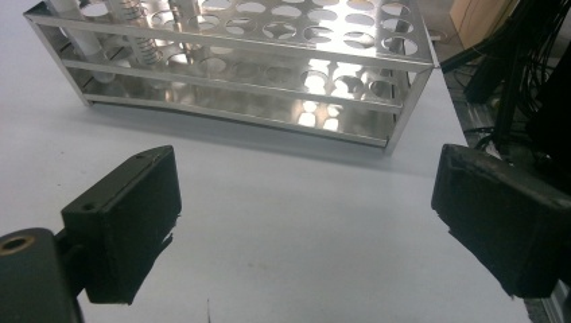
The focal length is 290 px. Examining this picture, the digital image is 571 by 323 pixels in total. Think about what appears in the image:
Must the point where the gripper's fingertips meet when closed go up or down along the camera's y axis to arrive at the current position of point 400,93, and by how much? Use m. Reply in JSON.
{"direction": "up", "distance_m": 0.047}

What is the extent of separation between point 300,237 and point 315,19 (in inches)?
5.26

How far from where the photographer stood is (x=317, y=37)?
17.1 centimetres

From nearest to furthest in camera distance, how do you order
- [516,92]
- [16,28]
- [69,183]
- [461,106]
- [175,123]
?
[69,183] < [175,123] < [16,28] < [516,92] < [461,106]

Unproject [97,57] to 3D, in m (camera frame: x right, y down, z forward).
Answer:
(-0.126, -0.070, 0.195)

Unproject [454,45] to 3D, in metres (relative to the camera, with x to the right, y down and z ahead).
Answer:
(0.949, -0.652, 1.630)

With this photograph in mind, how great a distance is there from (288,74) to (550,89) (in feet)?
4.00

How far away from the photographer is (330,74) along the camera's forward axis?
0.586 feet

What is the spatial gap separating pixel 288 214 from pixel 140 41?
141 mm

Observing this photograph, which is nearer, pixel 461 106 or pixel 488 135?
pixel 488 135

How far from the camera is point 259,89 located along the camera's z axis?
7.35 inches

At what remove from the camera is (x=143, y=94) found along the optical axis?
8.53 inches

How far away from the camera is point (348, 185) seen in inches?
7.55

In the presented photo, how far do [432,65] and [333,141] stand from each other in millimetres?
83

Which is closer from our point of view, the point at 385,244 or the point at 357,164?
the point at 385,244

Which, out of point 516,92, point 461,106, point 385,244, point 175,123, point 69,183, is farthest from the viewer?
point 461,106

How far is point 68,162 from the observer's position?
0.20 meters

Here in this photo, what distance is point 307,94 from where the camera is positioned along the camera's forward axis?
18.4 cm

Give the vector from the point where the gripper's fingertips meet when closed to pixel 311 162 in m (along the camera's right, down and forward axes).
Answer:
(0.010, -0.006, 0.091)

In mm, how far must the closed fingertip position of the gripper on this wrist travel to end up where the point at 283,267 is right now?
68

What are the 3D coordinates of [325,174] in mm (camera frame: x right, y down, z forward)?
(27, 9, 197)

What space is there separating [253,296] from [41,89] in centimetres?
25.0

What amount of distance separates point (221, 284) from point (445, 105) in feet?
0.74

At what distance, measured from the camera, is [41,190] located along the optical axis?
0.603ft

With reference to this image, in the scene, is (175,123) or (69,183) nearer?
(69,183)

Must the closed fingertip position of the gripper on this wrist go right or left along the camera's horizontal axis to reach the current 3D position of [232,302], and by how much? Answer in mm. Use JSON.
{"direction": "left", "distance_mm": 35}

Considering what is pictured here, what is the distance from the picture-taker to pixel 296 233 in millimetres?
170
